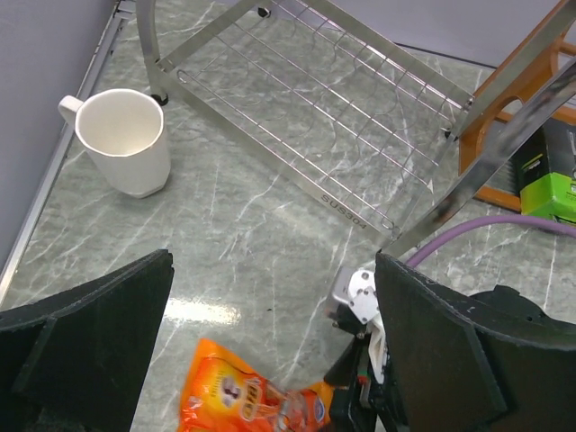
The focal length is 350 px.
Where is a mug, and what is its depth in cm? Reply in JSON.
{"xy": [124, 139], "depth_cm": 39.2}
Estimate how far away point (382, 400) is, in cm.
25.7
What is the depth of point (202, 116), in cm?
50.5
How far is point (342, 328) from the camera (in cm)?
26.4
